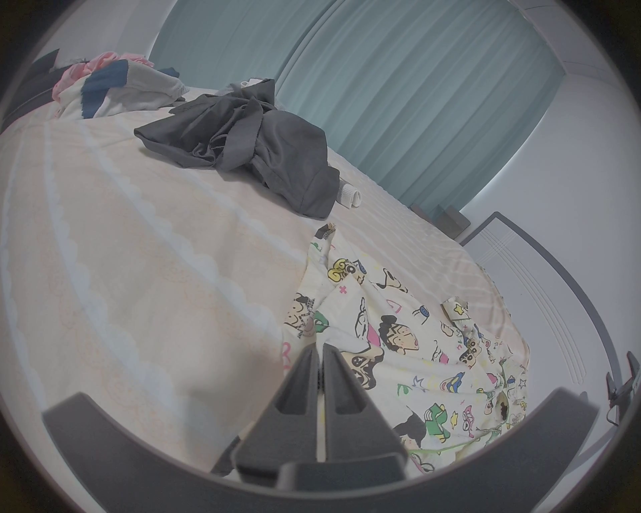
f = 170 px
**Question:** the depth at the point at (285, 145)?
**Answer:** 0.20 m

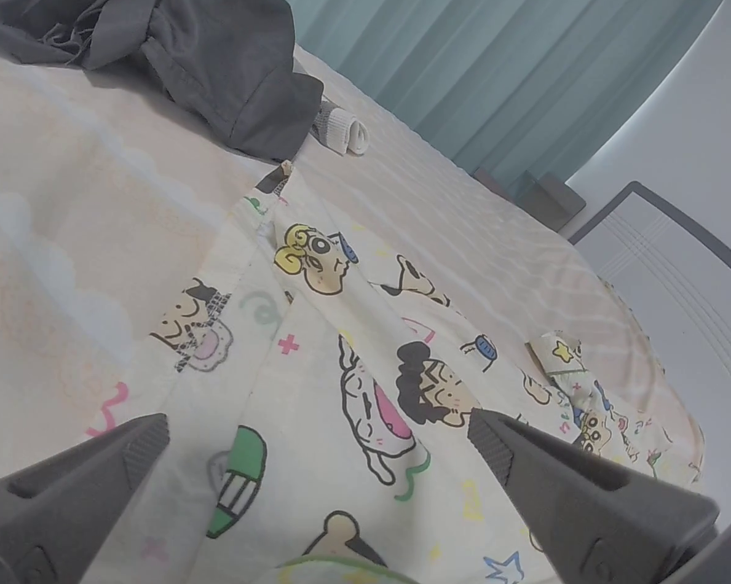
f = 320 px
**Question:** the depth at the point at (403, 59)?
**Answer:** 1.05 m

